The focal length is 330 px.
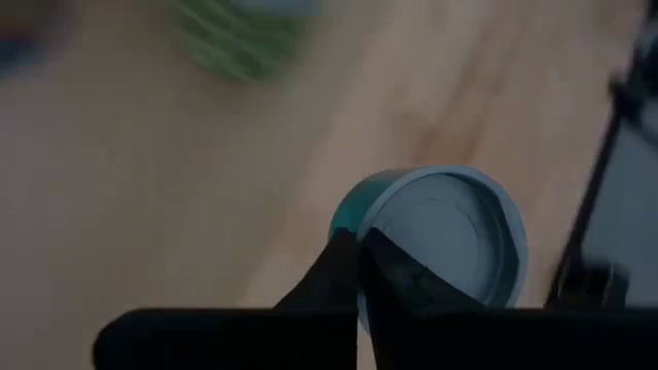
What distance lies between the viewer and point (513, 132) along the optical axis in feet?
1.15

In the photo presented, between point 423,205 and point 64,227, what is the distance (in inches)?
10.04

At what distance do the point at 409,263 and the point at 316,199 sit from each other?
0.698 feet

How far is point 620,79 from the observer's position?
0.40 meters

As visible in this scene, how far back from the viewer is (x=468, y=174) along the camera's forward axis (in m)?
0.11

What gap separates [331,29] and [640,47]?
397 mm

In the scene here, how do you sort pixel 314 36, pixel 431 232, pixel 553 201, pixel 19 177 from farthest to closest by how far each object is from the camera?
pixel 553 201 > pixel 314 36 > pixel 19 177 > pixel 431 232

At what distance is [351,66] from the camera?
30.4 cm

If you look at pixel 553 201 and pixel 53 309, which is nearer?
pixel 53 309

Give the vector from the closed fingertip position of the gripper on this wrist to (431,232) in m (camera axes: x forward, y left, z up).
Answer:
(0.008, -0.025, 0.003)

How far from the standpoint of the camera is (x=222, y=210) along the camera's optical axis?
0.875 feet

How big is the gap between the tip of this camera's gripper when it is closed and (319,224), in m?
0.18

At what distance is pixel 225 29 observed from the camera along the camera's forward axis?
10.79 inches

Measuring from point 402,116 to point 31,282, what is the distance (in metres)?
0.32

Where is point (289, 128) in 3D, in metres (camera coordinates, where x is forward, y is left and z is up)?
(0.285, 0.036, 0.050)

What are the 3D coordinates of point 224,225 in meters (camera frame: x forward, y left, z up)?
(0.267, 0.086, -0.030)

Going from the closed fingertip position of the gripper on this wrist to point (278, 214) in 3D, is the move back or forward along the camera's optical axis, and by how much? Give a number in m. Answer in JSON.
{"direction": "forward", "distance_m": 0.169}

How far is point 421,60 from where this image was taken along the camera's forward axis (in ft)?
1.07

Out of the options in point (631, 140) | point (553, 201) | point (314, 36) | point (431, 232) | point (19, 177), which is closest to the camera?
point (431, 232)

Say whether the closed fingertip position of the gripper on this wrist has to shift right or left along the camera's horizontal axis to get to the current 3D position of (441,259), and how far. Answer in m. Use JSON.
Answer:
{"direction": "right", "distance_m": 0.029}

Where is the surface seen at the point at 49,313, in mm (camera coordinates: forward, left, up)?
(231, 198, -89)

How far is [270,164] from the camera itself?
0.28 m

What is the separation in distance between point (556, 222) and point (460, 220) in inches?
12.28

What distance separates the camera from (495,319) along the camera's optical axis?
0.116ft

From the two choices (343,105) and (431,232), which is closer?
(431,232)

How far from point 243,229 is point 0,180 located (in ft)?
0.55
